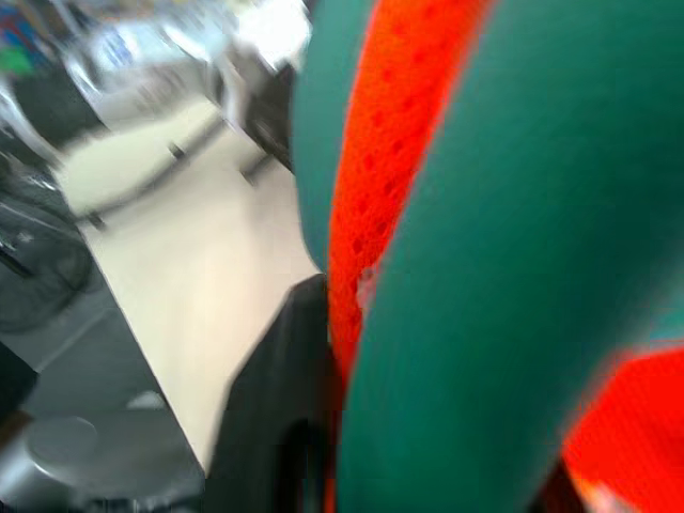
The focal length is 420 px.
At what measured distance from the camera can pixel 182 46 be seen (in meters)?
0.250

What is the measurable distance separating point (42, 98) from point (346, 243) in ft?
0.944

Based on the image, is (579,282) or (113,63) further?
(113,63)

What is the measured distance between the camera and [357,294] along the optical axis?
6.3 cm

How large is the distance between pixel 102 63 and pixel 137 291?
5.82 inches

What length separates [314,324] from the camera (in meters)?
0.067

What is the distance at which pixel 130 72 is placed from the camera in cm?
25.7

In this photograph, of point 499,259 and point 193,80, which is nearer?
point 499,259

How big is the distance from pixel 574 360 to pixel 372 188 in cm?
3.4

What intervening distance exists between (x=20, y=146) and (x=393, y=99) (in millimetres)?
305

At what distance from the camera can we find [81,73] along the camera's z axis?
0.846 feet

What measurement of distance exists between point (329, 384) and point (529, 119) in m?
0.044

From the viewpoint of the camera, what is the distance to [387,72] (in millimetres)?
61

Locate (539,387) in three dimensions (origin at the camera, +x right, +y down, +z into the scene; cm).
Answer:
(2.4, 1.6, 5.0)

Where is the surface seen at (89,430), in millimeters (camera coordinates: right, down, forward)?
(-231, 163, 389)

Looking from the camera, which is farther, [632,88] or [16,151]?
[16,151]

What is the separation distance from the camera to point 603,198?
0.046m

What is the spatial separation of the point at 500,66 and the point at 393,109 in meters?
0.016

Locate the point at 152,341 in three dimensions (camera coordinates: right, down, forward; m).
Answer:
(-0.116, 0.054, 0.264)

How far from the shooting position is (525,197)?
0.159 feet

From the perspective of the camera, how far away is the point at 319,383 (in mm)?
61
